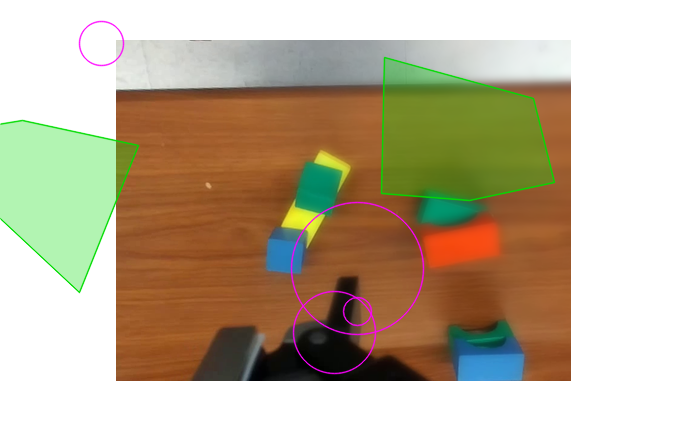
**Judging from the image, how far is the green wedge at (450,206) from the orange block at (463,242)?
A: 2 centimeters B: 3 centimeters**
B

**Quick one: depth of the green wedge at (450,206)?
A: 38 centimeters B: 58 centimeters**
A

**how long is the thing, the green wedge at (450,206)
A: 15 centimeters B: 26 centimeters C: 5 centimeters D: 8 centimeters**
C

